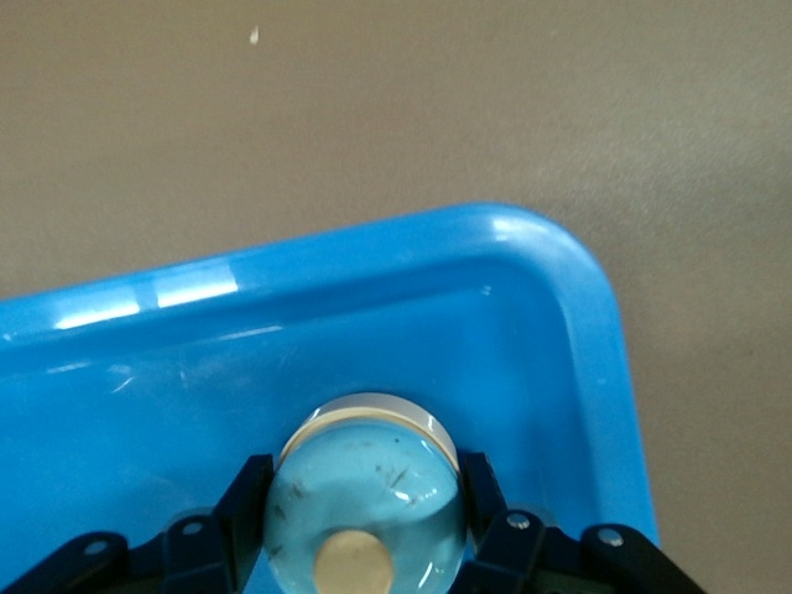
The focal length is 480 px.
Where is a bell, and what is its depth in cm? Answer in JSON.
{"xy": [368, 493], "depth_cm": 12.1}
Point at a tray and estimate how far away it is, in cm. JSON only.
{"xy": [186, 292], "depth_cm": 13.2}
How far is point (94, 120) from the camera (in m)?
0.17
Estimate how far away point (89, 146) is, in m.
0.17
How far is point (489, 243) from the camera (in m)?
0.12
